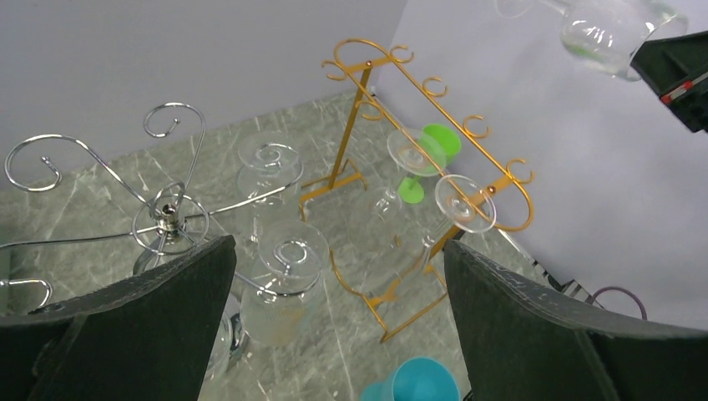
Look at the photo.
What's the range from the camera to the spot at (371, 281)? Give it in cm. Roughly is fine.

about 67 centimetres

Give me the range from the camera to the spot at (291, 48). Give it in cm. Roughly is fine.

about 76 centimetres

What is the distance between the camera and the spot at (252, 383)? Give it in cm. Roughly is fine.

about 52 centimetres

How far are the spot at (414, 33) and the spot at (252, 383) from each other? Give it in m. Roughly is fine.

about 0.81 metres

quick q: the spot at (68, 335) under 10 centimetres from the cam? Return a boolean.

true

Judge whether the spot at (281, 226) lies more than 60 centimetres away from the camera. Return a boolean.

false

